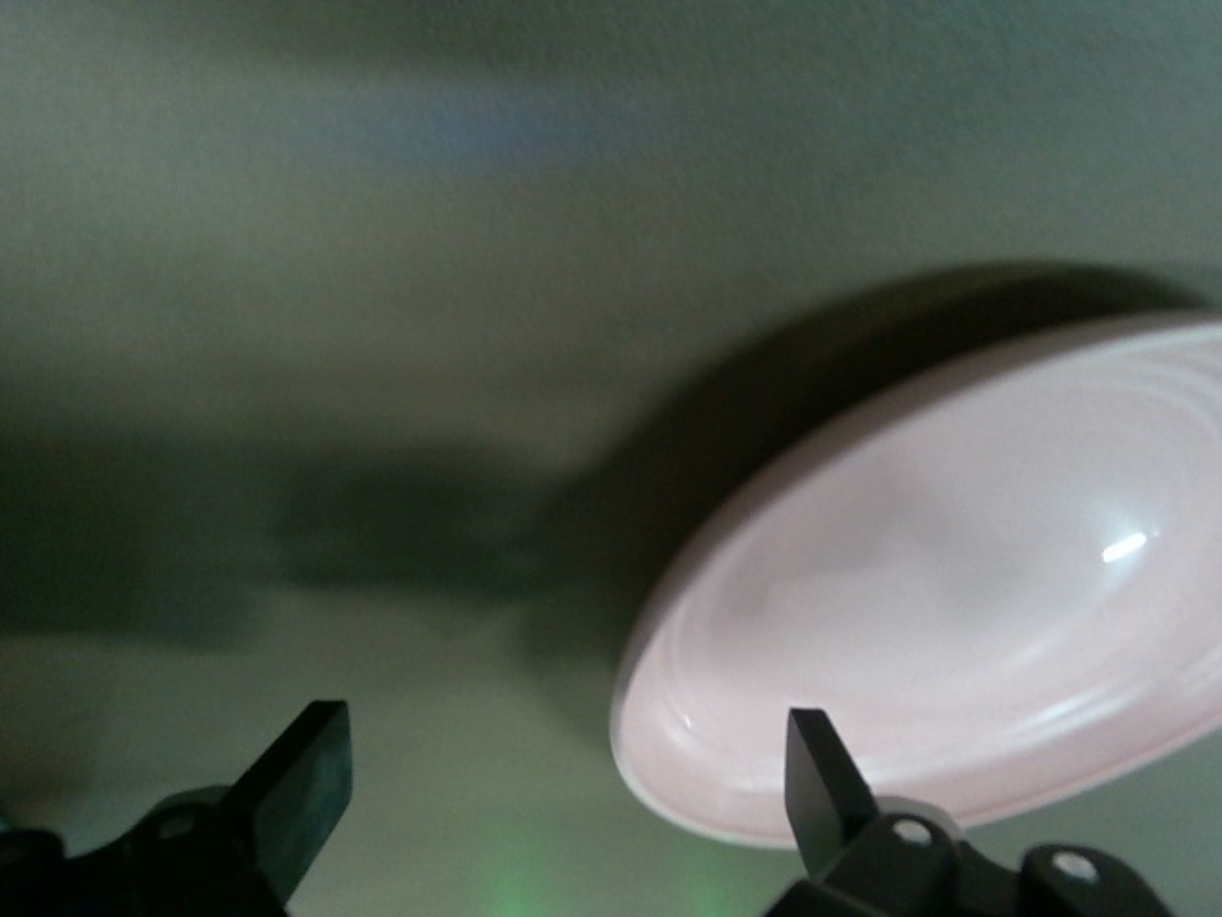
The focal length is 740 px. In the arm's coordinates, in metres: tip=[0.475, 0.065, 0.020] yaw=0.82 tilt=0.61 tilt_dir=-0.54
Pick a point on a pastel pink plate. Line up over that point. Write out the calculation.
Pastel pink plate: pixel (974, 572)
Going straight down, the gripper lands at: (557, 634)
Gap right in the image ≈ 0.107 m
Gap up in the image ≈ 0.010 m
Image right, in the arm's axes = (cos(yaw), sin(yaw)) = (cos(0.82), sin(0.82)) = (0.682, 0.731)
Image up, in the arm's axes = (-sin(yaw), cos(yaw)) = (-0.731, 0.682)
Move = gap right × image right + gap up × image up = 0.107 × (0.682, 0.731) + 0.010 × (-0.731, 0.682) = (0.066, 0.085) m
Goal = tip + move = (0.475, 0.065) + (0.066, 0.085) = (0.541, 0.150) m
Distance to move = √(0.066² + 0.085²) = 0.108 m
Lined up before the move (within 0.02 m)? 0.108 ≥ 0.02, so no
